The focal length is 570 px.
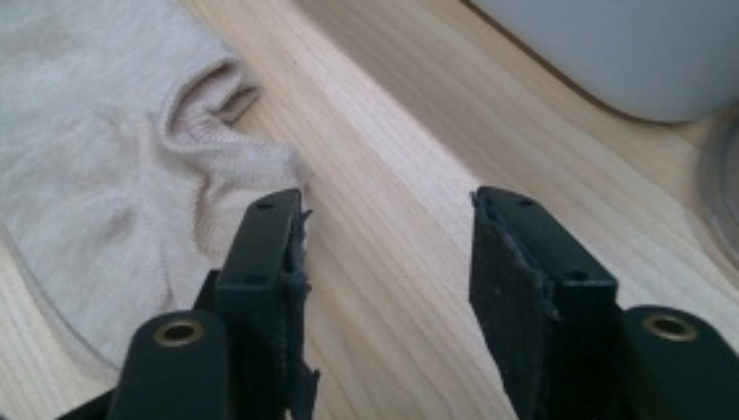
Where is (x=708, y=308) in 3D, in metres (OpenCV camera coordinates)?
(0.089, 0.026, 0.154)

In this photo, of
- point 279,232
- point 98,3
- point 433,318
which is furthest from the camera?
point 98,3

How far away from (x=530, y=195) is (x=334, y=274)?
0.062m

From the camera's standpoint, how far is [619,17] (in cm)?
14.7

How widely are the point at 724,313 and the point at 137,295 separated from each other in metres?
0.157

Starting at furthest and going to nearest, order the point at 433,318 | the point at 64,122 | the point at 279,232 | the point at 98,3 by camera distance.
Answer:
the point at 98,3
the point at 64,122
the point at 433,318
the point at 279,232

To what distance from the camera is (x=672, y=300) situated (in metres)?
0.155

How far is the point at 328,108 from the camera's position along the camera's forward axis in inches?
7.14

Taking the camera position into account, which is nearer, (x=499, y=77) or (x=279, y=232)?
(x=279, y=232)

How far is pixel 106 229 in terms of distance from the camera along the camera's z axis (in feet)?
0.534

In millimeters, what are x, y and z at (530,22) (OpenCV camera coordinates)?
(49, -58, 176)

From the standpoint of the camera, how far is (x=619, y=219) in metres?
0.165

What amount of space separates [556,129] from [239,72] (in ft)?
0.329

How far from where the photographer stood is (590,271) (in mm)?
73

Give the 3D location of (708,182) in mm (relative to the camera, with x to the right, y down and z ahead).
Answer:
(98, -8, 169)

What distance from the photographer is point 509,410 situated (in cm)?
14.3

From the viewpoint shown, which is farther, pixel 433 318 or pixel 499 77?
pixel 499 77

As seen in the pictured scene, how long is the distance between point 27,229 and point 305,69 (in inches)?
3.89

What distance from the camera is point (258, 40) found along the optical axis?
0.193 metres

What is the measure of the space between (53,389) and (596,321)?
13.5 cm

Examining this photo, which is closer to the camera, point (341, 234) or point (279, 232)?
point (279, 232)

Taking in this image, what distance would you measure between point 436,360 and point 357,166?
6.1cm

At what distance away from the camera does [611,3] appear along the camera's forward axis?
0.146 meters
